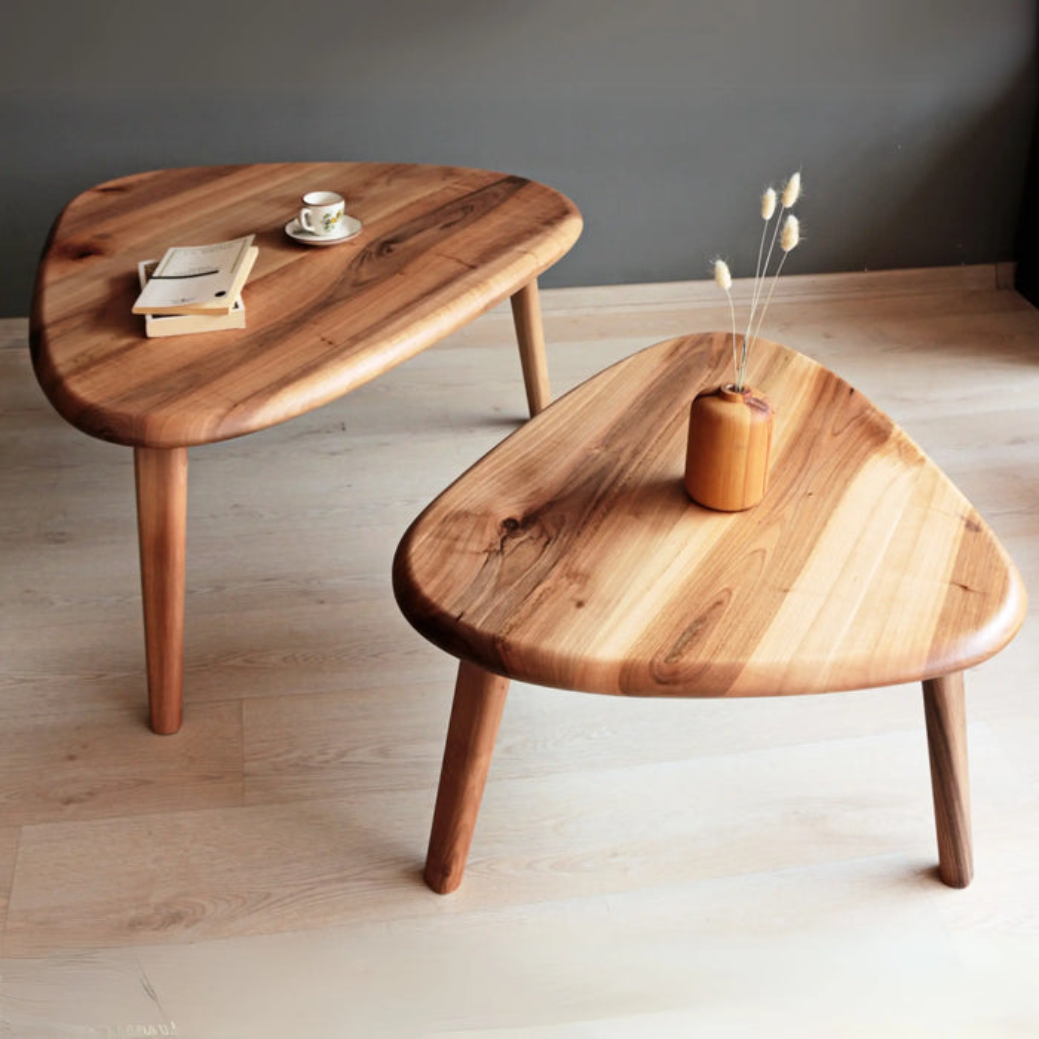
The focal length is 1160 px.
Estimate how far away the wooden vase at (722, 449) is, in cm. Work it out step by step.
Edges: (733, 385), (722, 513)
Physical size ≈ 13.8 cm
Size in pixels = √((733 − 722)² + (513 − 385)²) = 128 px
Distance = focal length × physical size / size in pixels = 1160 × 13.8 / 128 = 125.1 cm
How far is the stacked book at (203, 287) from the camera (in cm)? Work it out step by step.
Edges: (138, 265), (254, 265)
Physical size ≈ 15.7 cm
Size in pixels = 254 − 138 = 116 px
Distance = focal length × physical size / size in pixels = 1160 × 15.7 / 116 = 157.0 cm
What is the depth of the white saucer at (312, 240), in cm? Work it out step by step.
Edges: (284, 233), (362, 229)
Physical size ≈ 11.9 cm
Size in pixels = √((362 − 284)² + (233 − 229)²) = 78 px
Distance = focal length × physical size / size in pixels = 1160 × 11.9 / 78 = 177.0 cm
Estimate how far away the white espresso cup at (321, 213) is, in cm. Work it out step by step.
Edges: (298, 214), (344, 214)
Physical size ≈ 7.1 cm
Size in pixels = 344 − 298 = 46 px
Distance = focal length × physical size / size in pixels = 1160 × 7.1 / 46 = 179.0 cm
